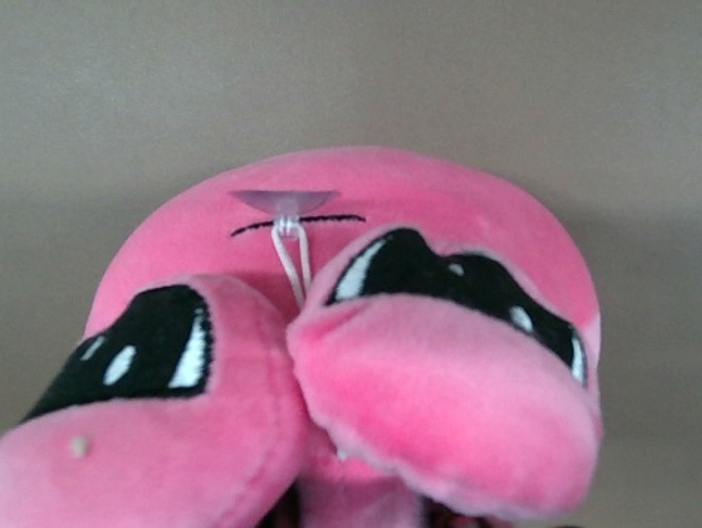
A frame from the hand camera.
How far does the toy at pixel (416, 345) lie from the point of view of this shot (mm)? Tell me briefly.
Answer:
I'd say 114mm.
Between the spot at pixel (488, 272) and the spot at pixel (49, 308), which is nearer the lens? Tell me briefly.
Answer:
The spot at pixel (488, 272) is nearer the lens.
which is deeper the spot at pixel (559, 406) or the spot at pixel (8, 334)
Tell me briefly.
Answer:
That's the spot at pixel (8, 334).
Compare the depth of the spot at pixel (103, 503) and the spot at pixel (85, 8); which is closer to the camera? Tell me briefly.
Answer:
The spot at pixel (103, 503) is closer to the camera.
